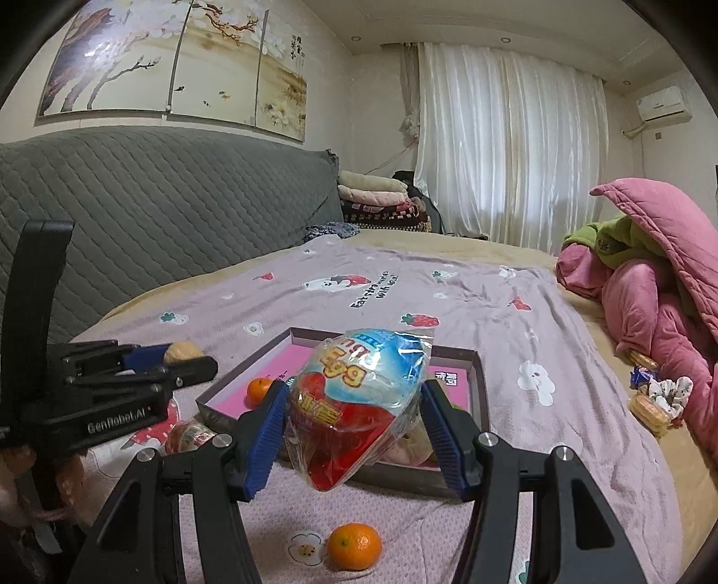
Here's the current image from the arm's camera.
### Compare pixel (358, 117) with pixel (536, 359): which one is closer to the camera?
Pixel (536, 359)

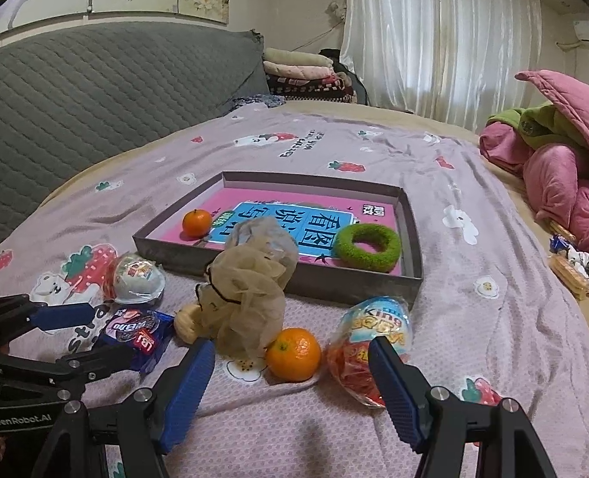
### Compare pixel (279, 380) with pixel (489, 256): which one is closer to the camera?
Pixel (279, 380)

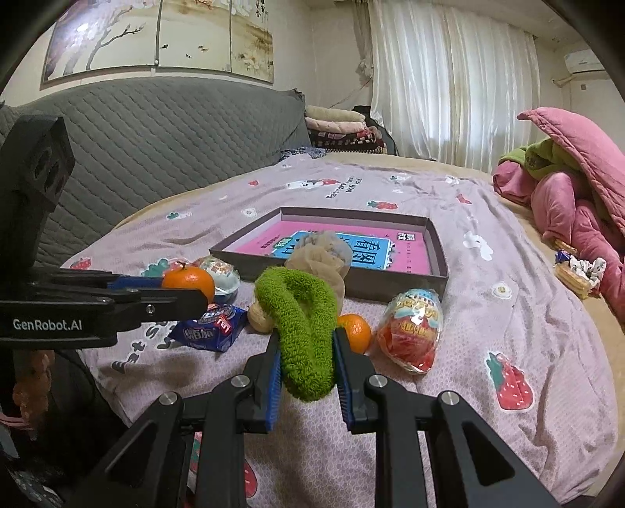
### Compare pixel (199, 117) with pixel (425, 334): which one is closer to the camera?
Pixel (425, 334)

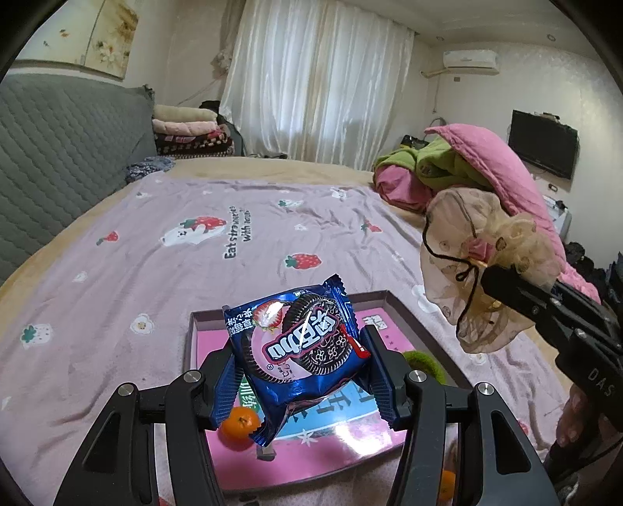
### Compare pixel (145, 207) with pixel (122, 289): which one is closer to the camera?
Pixel (122, 289)

